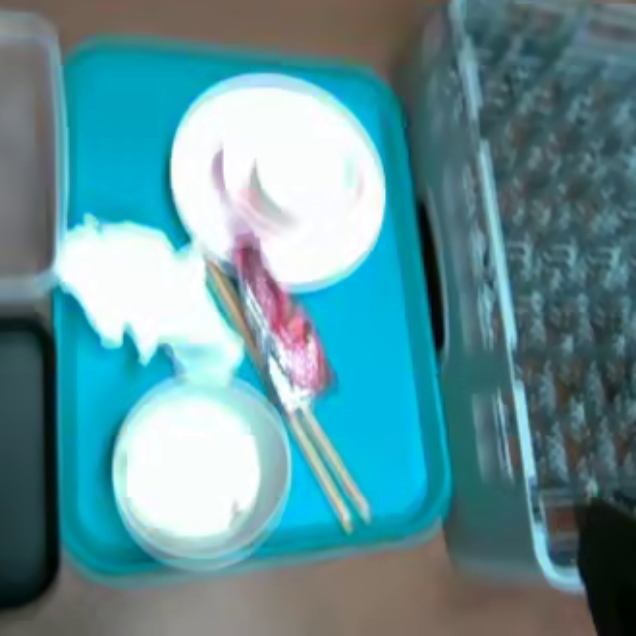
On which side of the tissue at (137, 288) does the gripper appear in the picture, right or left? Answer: right
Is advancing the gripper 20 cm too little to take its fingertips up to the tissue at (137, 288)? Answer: yes
